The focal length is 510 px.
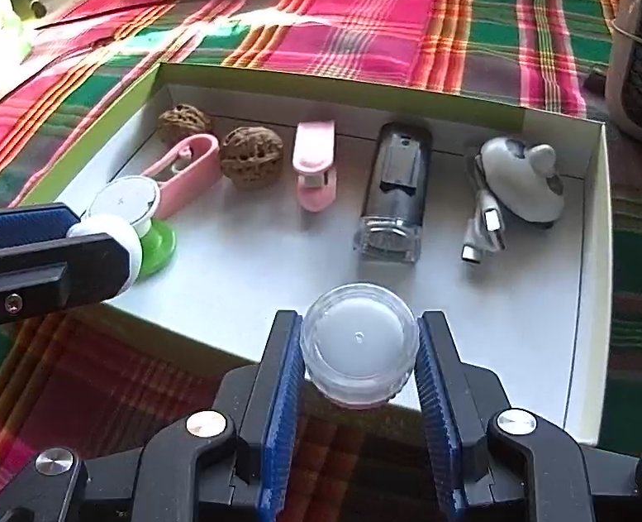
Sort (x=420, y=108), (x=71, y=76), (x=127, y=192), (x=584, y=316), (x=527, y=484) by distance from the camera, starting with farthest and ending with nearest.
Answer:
(x=71, y=76)
(x=420, y=108)
(x=127, y=192)
(x=584, y=316)
(x=527, y=484)

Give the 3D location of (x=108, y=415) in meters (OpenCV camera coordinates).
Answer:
(-0.082, 0.061, 0.179)

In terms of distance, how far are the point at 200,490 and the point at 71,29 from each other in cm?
48.2

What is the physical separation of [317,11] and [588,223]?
27.1cm

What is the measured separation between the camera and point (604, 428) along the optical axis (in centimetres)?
15.2

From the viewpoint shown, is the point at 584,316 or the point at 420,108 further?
the point at 420,108

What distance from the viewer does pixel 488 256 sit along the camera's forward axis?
0.664ft

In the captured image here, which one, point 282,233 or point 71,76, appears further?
point 71,76

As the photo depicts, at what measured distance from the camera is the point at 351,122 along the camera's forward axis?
0.817 ft

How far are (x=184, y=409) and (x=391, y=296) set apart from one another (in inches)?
4.00

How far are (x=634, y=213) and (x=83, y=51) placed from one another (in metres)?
0.420

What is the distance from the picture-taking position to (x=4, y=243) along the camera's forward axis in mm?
141

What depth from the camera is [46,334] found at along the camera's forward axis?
0.204m

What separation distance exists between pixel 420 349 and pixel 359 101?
0.161 meters

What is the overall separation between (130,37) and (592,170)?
36.3 centimetres

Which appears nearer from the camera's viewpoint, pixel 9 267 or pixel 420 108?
pixel 9 267

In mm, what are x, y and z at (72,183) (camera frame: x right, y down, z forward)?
(-125, -36, 231)

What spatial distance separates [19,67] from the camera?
375 millimetres

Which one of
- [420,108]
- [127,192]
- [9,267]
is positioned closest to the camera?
[9,267]

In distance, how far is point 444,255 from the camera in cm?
20.6

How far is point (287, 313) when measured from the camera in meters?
0.120

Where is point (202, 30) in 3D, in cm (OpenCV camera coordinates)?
(-9.7, -17.9, 36.5)

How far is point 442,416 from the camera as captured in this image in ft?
0.279
